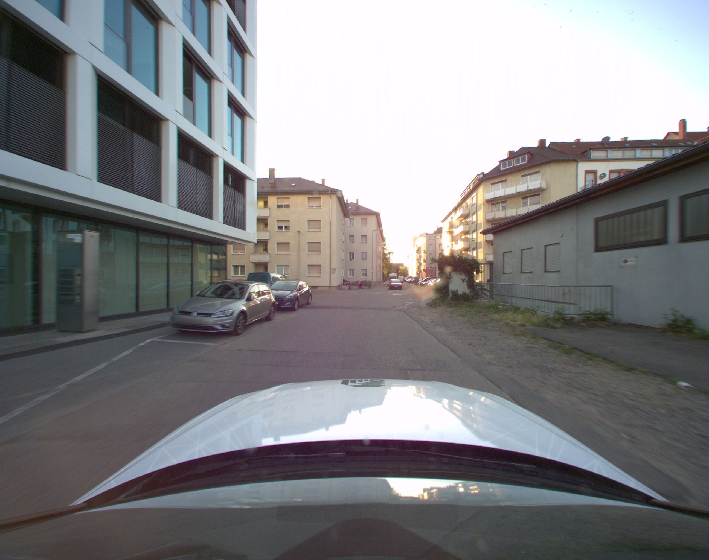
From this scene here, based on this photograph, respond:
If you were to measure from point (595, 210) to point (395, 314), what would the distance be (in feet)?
25.7

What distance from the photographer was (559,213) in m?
9.53

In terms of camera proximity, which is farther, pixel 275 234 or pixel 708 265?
pixel 275 234

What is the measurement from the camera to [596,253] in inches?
315

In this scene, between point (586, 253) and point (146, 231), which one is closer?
point (586, 253)

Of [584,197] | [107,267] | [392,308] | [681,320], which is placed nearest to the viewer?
[681,320]

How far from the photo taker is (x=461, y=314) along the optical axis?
10426mm

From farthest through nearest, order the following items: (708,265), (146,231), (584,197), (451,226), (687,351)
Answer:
(451,226), (146,231), (584,197), (708,265), (687,351)

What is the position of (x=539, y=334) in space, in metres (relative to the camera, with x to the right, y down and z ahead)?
(4.17, 1.27, 6.14)

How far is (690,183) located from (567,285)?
10.2ft

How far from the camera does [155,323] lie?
329 inches

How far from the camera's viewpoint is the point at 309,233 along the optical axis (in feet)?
107

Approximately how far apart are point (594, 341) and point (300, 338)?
21.5 ft

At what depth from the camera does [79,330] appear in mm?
6706

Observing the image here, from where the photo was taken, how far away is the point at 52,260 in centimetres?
715

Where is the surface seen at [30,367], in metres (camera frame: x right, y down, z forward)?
(-5.39, 1.45, 4.35)

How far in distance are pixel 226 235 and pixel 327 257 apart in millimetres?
20407

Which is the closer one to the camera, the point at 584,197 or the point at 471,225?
the point at 584,197

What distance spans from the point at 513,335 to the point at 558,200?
5.56m

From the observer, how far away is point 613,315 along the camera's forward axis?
7.45 metres

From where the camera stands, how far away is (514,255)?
12.3 metres

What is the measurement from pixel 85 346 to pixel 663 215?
1334 cm

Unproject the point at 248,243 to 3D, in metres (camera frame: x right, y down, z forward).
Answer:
(-6.15, -1.91, 14.66)
